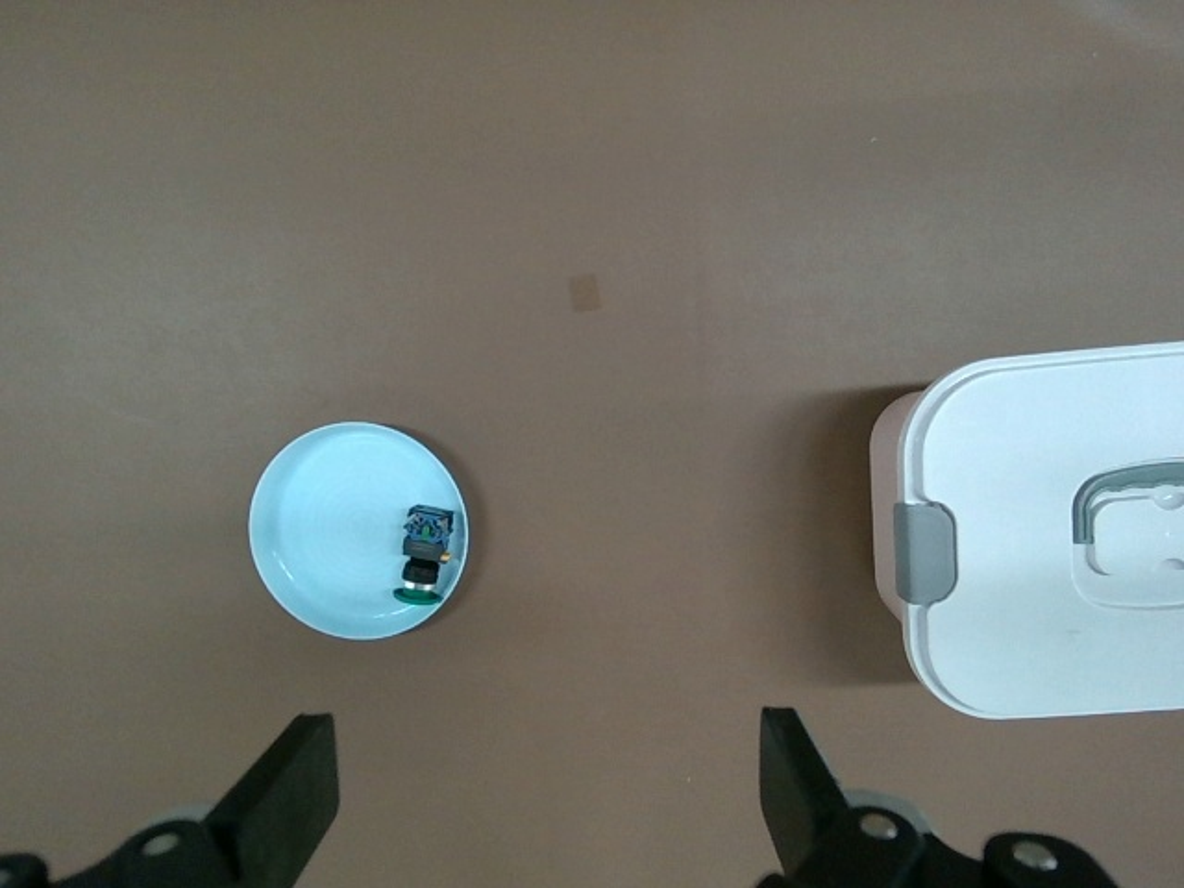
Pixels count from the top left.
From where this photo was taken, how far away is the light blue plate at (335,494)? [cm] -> about 61.0 cm
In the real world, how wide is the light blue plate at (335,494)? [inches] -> about 7.2 in
